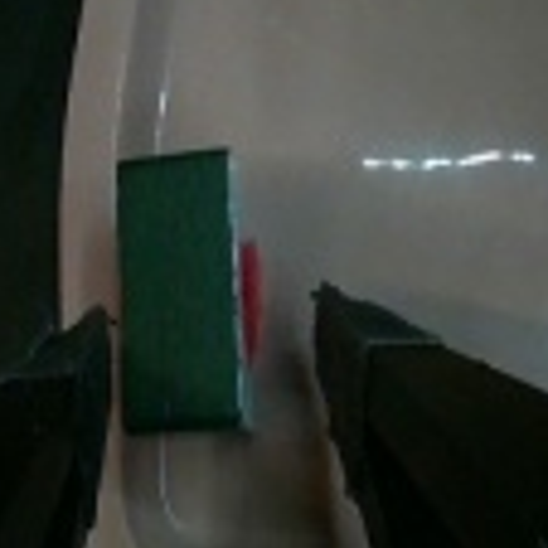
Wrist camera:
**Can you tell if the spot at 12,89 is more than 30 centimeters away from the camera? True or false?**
False.

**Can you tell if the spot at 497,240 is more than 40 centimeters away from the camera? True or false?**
False.

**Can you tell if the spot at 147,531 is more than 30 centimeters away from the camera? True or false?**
False.

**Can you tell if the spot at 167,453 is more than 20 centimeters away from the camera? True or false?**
False.

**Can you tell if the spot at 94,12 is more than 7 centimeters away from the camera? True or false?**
True.

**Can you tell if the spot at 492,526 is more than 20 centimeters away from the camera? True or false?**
False.

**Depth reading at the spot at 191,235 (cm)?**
13.6 centimeters.

